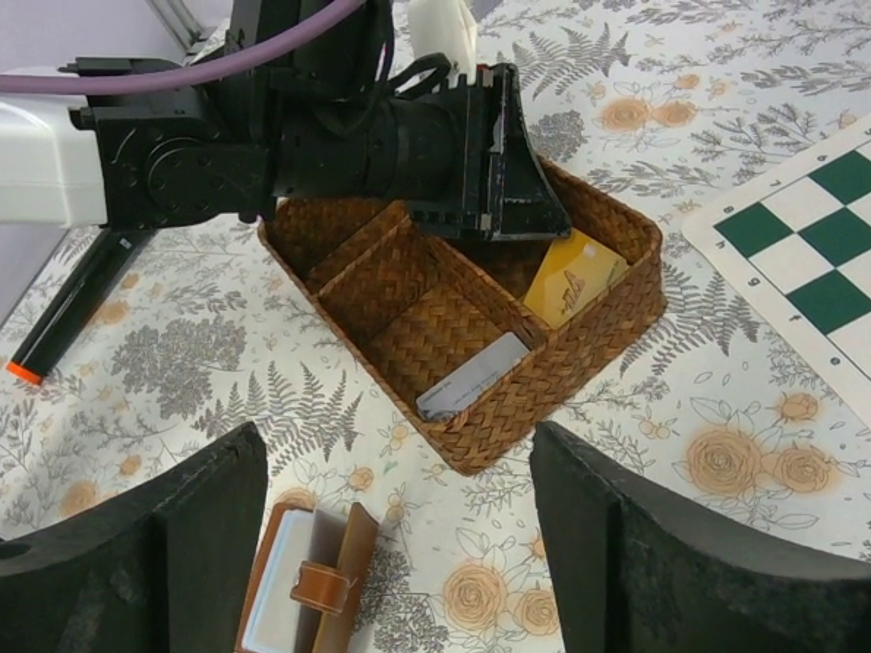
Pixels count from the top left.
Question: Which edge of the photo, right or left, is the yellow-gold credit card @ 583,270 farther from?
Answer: Left.

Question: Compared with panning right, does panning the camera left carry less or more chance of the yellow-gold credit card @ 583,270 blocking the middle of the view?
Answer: Less.

